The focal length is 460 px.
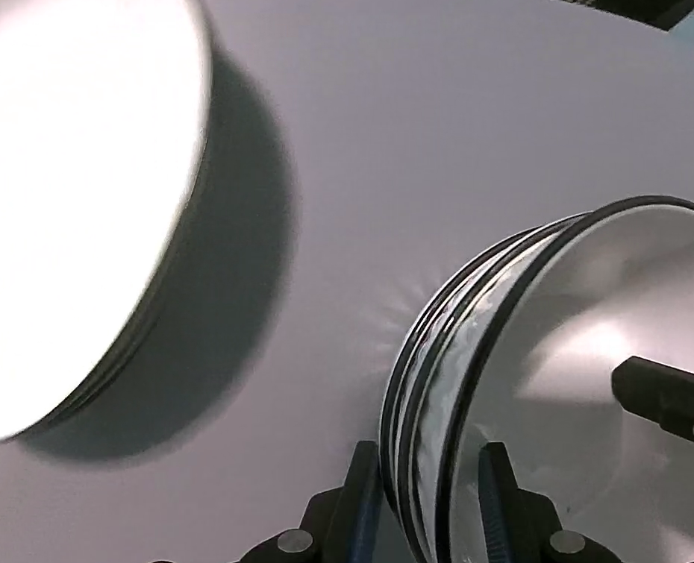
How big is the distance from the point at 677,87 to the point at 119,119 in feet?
0.85

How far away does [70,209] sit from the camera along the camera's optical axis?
5.72 inches

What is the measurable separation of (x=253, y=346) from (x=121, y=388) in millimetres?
55

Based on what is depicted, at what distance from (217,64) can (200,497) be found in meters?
0.17

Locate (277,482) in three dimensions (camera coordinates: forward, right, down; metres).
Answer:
(0.158, -0.028, 0.073)

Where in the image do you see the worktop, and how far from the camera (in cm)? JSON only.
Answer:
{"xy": [468, 148], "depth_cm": 17.2}

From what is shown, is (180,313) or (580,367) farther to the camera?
(180,313)

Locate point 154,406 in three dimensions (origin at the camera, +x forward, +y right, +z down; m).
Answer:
(0.157, -0.073, 0.044)

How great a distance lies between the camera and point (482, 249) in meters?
0.17

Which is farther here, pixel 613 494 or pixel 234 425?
pixel 234 425

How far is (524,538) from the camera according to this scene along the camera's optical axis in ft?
0.23

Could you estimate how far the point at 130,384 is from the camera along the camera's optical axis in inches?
6.15

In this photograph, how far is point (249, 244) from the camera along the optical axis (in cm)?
16.3

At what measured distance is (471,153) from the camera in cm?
17.2

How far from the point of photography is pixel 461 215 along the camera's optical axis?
0.17m

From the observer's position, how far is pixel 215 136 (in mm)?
165

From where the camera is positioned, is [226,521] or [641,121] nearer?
[226,521]

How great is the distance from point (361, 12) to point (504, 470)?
7.03 inches
